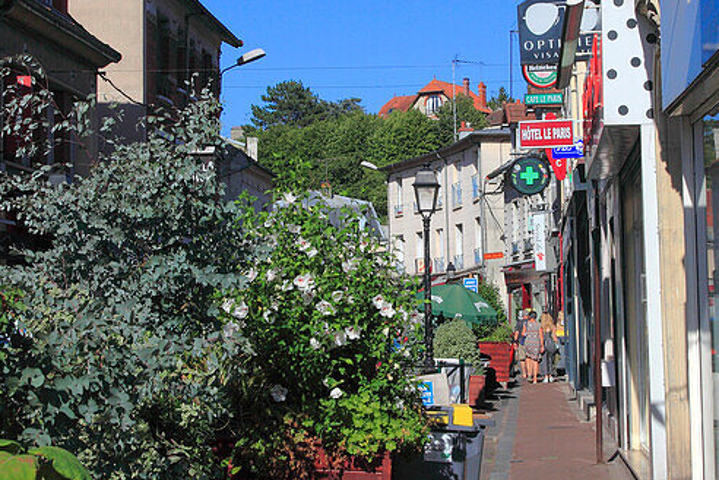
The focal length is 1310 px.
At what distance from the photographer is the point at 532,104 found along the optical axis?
24.6m

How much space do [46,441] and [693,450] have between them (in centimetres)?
659

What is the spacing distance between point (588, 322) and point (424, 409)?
18.8 m

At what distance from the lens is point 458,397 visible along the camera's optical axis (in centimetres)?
1788

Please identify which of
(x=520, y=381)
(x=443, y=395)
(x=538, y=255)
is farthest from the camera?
(x=538, y=255)

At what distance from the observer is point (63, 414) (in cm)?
363

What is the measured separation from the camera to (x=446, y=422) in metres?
8.92

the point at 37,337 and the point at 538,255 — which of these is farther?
the point at 538,255

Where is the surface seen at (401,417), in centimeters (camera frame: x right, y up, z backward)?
(22, -94, -700)

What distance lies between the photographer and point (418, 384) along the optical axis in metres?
7.26

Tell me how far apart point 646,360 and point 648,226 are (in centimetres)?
298

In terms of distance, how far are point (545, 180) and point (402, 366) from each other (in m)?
20.9

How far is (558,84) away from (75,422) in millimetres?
21952

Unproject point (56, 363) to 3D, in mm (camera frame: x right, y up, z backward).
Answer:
(-832, -338, -3639)

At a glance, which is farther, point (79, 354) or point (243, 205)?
point (243, 205)

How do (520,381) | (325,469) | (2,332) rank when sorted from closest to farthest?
(2,332) → (325,469) → (520,381)

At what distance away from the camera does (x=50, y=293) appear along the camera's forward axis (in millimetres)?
4244

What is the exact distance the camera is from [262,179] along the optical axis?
4842 centimetres

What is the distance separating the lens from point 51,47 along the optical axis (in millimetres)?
27130

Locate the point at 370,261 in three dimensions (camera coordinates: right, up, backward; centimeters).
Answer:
(6, -11, -720)

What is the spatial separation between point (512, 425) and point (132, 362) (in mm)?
18813

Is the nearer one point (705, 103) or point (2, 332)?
point (2, 332)

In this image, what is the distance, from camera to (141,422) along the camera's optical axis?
13.9 feet
